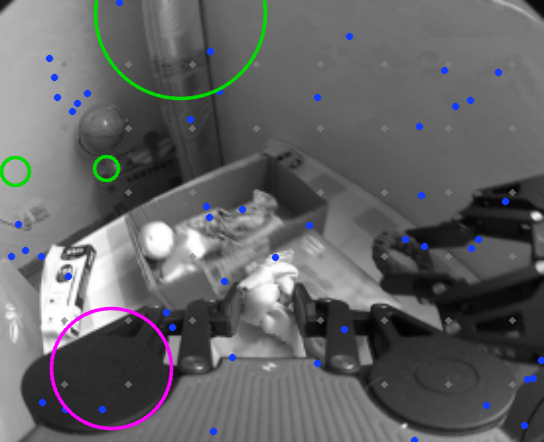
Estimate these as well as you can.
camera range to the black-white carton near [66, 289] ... 26.9cm
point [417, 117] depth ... 27.6cm
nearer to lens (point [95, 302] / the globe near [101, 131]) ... Point [95, 302]
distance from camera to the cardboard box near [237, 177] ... 35.9cm
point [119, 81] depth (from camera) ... 80.0cm
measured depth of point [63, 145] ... 78.5cm
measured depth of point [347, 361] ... 6.0cm
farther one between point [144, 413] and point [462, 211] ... Point [462, 211]
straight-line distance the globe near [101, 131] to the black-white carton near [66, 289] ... 71.7cm
